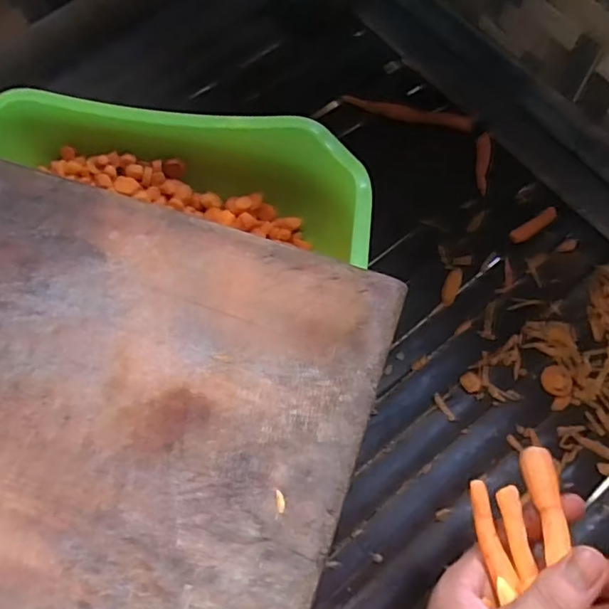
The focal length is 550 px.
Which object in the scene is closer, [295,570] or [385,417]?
[295,570]

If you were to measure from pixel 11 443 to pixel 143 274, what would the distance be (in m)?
0.105

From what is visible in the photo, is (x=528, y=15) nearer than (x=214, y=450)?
No

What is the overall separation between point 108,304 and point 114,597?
0.141 m

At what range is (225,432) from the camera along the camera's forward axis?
266mm

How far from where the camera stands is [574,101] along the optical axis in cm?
41.0

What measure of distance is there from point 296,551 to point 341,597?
0.139 metres

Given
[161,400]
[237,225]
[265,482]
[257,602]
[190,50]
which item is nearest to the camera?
[257,602]

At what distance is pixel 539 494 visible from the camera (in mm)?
277

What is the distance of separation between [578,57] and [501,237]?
0.136 m

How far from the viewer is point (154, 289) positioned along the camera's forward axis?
29.8cm

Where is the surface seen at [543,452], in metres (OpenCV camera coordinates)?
(0.125, 0.078, 0.288)

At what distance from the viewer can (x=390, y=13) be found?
483 mm

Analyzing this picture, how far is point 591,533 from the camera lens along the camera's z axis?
359 mm

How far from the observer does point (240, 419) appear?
0.270m

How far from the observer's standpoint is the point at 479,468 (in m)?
0.374

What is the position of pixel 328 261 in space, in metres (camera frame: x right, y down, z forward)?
(0.013, -0.023, 0.300)

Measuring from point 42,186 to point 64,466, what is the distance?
0.527 feet

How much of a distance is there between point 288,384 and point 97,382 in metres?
0.096

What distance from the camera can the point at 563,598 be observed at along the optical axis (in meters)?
0.228

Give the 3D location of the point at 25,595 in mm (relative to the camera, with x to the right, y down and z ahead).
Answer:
(-115, 120, 228)

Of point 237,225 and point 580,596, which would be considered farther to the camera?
point 237,225

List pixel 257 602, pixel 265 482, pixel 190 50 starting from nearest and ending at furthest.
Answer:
pixel 257 602, pixel 265 482, pixel 190 50
